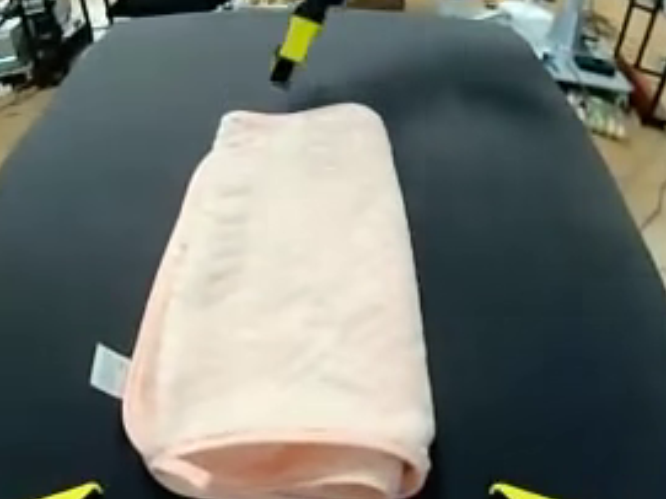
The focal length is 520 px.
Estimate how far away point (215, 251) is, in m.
0.372
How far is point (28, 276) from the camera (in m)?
0.417
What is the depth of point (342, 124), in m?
0.449
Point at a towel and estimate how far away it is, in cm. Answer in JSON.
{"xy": [276, 382], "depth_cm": 29.1}
